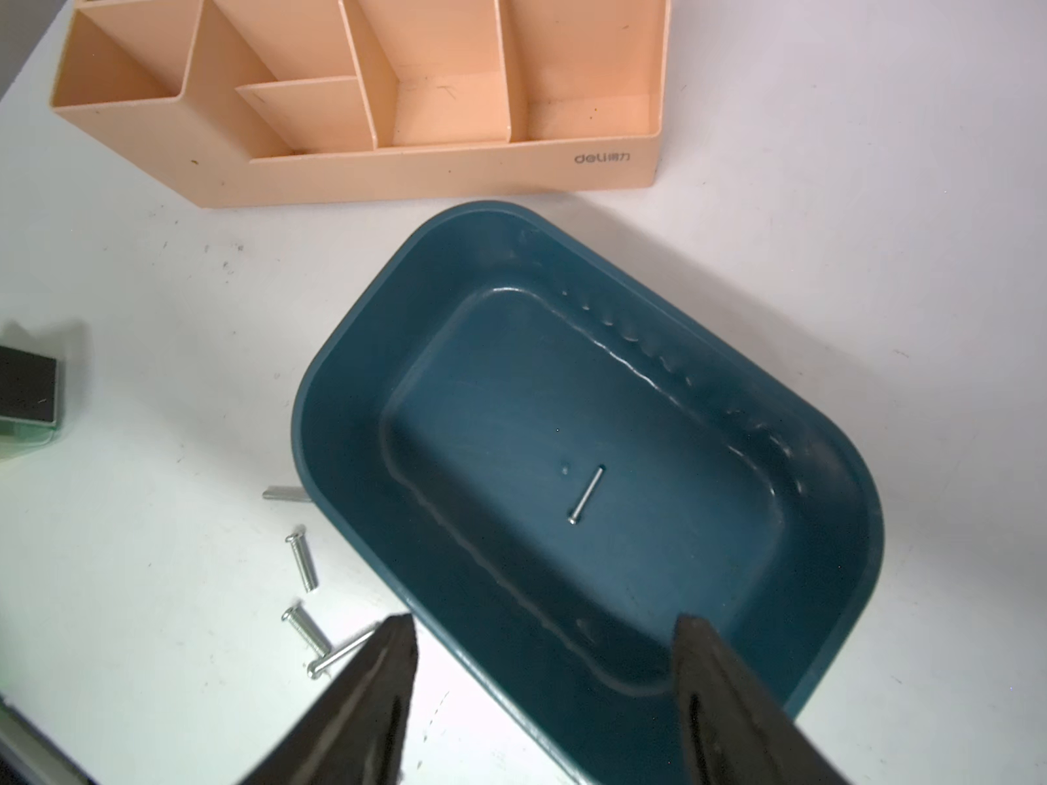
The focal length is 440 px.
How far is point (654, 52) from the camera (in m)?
0.248
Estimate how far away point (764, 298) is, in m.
0.255
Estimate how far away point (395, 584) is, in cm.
19.1
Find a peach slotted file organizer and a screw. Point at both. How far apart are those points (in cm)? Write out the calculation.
Peach slotted file organizer: at (264, 102), depth ≈ 26.0 cm
Screw: at (294, 541), depth ≈ 26.7 cm
Gap in the image plane ≈ 24.4 cm
Depth gap = 26.7 - 26.0 = 0.7 cm
Distance = √(gap in the image plane² + depth gap²) = √(24.4² + 0.7²) = 24.4 cm
